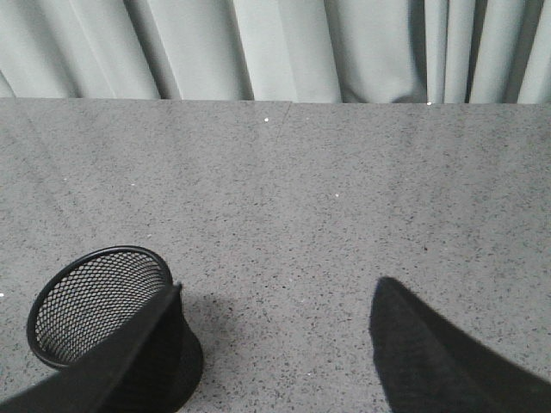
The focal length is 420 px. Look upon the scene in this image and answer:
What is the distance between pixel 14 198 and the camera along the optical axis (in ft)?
1.70

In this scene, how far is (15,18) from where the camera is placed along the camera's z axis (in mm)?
635

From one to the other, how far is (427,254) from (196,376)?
0.22 metres

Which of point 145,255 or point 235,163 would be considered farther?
point 235,163

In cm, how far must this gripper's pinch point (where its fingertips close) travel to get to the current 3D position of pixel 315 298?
24.9

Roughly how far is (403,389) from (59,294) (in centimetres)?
25.9

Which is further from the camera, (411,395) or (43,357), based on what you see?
(43,357)

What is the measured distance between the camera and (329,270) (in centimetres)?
37.8

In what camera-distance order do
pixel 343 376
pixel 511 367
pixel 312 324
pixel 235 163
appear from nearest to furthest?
1. pixel 511 367
2. pixel 343 376
3. pixel 312 324
4. pixel 235 163

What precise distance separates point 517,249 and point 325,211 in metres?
0.18

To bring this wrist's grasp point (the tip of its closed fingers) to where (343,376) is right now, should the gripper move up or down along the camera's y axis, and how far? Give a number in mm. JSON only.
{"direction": "down", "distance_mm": 98}

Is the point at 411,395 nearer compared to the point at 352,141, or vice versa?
the point at 411,395

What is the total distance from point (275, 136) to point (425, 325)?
47.6 cm

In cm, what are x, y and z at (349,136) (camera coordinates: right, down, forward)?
(8.8, -7.7, 52.7)

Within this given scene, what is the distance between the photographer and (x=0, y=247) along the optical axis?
45.4cm

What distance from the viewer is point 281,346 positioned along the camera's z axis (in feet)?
1.08

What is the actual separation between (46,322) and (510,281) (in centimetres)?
34.5

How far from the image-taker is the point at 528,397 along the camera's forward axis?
6.1 cm

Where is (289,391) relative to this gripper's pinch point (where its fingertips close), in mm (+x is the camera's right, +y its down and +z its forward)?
(7, 107, 186)

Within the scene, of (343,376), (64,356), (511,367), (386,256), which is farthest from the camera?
(386,256)

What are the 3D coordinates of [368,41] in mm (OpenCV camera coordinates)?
(122, -211, 574)

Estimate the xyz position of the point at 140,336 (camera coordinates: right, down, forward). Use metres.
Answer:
(-0.027, 0.028, 0.084)

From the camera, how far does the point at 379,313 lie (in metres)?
0.11

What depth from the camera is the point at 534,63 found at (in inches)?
20.96

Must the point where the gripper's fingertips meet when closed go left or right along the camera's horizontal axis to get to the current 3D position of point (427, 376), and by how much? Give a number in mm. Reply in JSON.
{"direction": "right", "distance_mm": 27}

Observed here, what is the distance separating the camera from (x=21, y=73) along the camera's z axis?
0.70m

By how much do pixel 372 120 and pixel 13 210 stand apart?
1.478 ft
